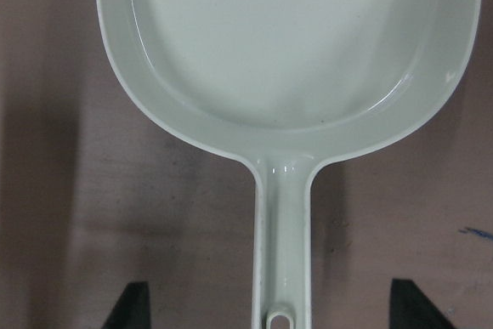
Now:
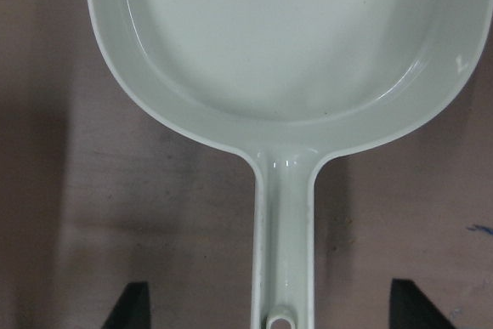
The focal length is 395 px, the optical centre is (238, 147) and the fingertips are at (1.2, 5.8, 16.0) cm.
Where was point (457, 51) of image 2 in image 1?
[445, 63]
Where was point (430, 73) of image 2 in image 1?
[420, 84]
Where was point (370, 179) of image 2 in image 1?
[365, 184]
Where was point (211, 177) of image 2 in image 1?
[213, 182]
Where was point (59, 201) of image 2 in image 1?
[71, 206]
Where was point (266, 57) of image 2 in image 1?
[266, 68]
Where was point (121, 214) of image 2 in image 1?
[128, 218]
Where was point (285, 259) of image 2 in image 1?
[284, 259]
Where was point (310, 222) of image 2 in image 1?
[307, 224]
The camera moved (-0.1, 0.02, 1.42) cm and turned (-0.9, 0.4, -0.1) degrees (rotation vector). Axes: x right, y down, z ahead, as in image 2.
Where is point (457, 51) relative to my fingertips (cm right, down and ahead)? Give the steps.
In image 1: (445, 63)
Lens distortion: small
Without the rotation = (445, 63) rotated by (0.9, -0.4, 0.1) degrees = (442, 57)
Shift in x = 442 - 457 = -15 px
Pixels from centre = 442 - 238 = 204 px
Depth = (focal length * move right - pixels from centre * move ahead) / shift = (395 * (-0.1) - 204 * 1.42) / (-15) = (-39.5 - 289.68) / (-15) = -329.18 / (-15) = 21.9 cm
Right of the camera = (x - centre x) * depth / focal length = (457 - 238) * 21.9 / 395 = 12.1 cm
Down from the camera = (y - centre y) * depth / focal length = (51 - 147) * 21.9 / 395 = -5.3 cm
Offset = (right, down, depth) - fingertips = (12.1, -5.3, 21.9) - (1.2, 5.8, 16.0) = (10.9, -11.1, 5.9) cm
Between the fingers? no
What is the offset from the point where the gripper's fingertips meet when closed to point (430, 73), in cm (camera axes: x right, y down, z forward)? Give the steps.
In image 1: (420, 84)
Lens distortion: small
Without the rotation = (420, 84) rotated by (0.9, -0.4, 0.1) degrees = (417, 78)
Shift in x = 417 - 430 = -13 px
Pixels from centre = 417 - 238 = 179 px
Depth = (focal length * move right - pixels from centre * move ahead) / shift = (395 * (-0.1) - 179 * 1.42) / (-13) = (-39.5 - 254.18) / (-13) = -293.68 / (-13) = 22.6 cm
Right of the camera = (x - centre x) * depth / focal length = (430 - 238) * 22.6 / 395 = 11.0 cm
Down from the camera = (y - centre y) * depth / focal length = (73 - 147) * 22.6 / 395 = -4.2 cm
Offset = (right, down, depth) - fingertips = (11.0, -4.2, 22.6) - (1.2, 5.8, 16.0) = (9.8, -10.0, 6.6) cm
Between the fingers? no
